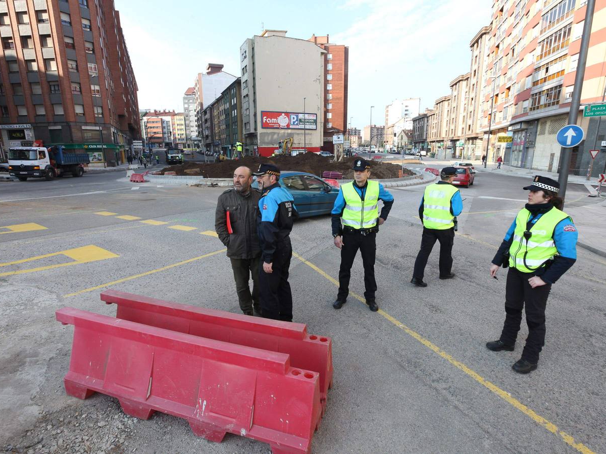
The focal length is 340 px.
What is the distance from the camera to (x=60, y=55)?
42.6 m

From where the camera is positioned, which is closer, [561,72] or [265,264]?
[265,264]

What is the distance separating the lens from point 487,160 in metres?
60.2

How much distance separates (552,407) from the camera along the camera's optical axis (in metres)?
2.87

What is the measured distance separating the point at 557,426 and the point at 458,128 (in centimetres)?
8452

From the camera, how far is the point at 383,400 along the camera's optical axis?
293cm

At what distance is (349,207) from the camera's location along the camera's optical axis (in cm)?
453

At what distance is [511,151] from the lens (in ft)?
156

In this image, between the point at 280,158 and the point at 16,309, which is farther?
the point at 280,158

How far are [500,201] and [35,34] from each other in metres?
54.9

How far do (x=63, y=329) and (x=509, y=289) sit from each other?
505 centimetres

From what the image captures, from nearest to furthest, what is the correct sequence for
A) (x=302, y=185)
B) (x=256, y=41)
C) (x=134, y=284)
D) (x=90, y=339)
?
1. (x=90, y=339)
2. (x=134, y=284)
3. (x=302, y=185)
4. (x=256, y=41)

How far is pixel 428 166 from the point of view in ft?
138

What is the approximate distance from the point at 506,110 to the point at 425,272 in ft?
174

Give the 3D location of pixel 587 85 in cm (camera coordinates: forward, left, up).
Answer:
(3025, -2544, 1269)

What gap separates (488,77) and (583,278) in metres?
65.3

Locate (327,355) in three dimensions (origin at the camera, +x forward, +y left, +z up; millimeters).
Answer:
(2766, -204, -1051)

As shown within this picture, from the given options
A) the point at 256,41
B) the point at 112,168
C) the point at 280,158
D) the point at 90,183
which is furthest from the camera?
the point at 256,41

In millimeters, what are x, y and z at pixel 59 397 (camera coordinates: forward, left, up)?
(2921, 2104, -1471)

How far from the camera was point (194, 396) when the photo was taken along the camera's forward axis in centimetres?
258

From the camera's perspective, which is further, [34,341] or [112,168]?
[112,168]

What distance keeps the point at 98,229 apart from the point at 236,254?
7041mm

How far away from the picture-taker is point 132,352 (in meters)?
2.76
